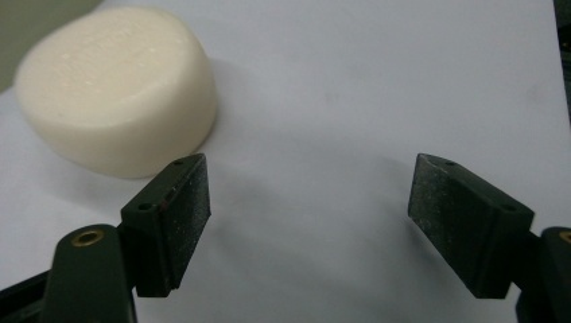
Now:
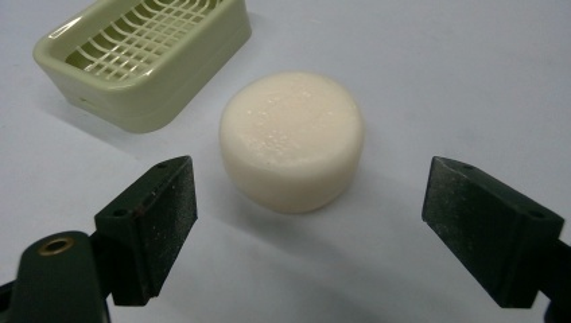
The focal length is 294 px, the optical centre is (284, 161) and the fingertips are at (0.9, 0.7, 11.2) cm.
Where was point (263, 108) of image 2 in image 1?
[71, 51]
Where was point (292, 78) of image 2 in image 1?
[117, 14]
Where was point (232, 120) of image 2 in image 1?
[29, 69]
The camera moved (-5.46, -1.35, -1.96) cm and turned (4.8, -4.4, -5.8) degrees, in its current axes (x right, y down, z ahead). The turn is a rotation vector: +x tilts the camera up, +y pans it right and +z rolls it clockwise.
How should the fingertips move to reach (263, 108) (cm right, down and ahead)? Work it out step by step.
Match in image 1: (71, 51)
Lens distortion: small
With the camera's turn undone = (71, 51) rotated by (-4.8, 4.4, 5.8) degrees = (119, 65)
Shift in x = 119 - 263 = -144 px
Pixels from centre = 119 - 284 = -165 px
Depth = (focal length * move right - pixels from centre * move ahead) / shift = (294 * (-5.46) - (-165) * (-1.96)) / (-144) = (-1605.24 - 323.4) / (-144) = -1928.64 / (-144) = 13.4 cm
Right of the camera = (x - centre x) * depth / focal length = (263 - 284) * 13.4 / 294 = -1.0 cm
Down from the camera = (y - centre y) * depth / focal length = (108 - 161) * 13.4 / 294 = -2.4 cm
Offset = (right, down, depth) - fingertips = (-1.0, -2.4, 13.4) - (0.9, 0.7, 11.2) = (-1.9, -3.1, 2.2) cm
Between the fingers? no
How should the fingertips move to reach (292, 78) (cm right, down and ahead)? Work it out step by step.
Match in image 1: (117, 14)
Lens distortion: small
With the camera's turn undone = (117, 14) rotated by (-4.8, 4.4, 5.8) degrees = (164, 35)
Shift in x = 164 - 292 = -128 px
Pixels from centre = 164 - 284 = -120 px
Depth = (focal length * move right - pixels from centre * move ahead) / shift = (294 * (-5.46) - (-120) * (-1.96)) / (-128) = (-1605.24 - 235.2) / (-128) = -1840.44 / (-128) = 14.4 cm
Right of the camera = (x - centre x) * depth / focal length = (292 - 284) * 14.4 / 294 = 0.4 cm
Down from the camera = (y - centre y) * depth / focal length = (78 - 161) * 14.4 / 294 = -4.1 cm
Offset = (right, down, depth) - fingertips = (0.4, -4.1, 14.4) - (0.9, 0.7, 11.2) = (-0.5, -4.8, 3.2) cm
Between the fingers? no
